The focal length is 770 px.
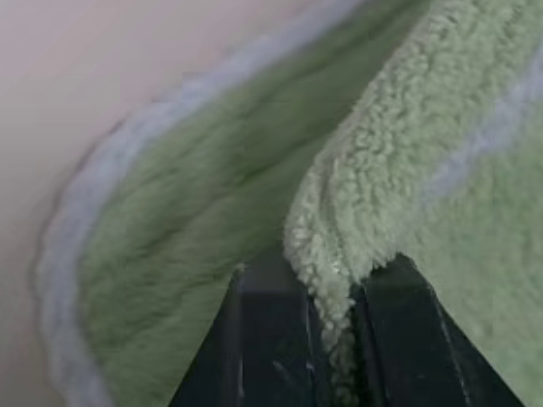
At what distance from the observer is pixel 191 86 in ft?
0.498

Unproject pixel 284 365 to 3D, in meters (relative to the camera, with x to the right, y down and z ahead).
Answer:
(0.001, 0.014, 0.068)

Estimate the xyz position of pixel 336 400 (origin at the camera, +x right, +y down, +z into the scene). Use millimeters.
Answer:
(6, 19, 75)

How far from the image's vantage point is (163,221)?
0.416 feet

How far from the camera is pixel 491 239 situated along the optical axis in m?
0.100

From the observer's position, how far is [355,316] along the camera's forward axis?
0.075 m

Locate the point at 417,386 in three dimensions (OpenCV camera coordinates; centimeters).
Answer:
(1.3, 1.6, 6.7)

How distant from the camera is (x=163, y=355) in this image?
111 mm

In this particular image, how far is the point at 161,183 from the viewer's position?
133 millimetres

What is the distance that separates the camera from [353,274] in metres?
0.078

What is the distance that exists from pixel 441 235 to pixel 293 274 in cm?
2.6

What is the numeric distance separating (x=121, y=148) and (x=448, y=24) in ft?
0.244

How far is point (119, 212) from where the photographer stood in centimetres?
13.3

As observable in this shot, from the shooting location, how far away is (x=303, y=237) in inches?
3.16
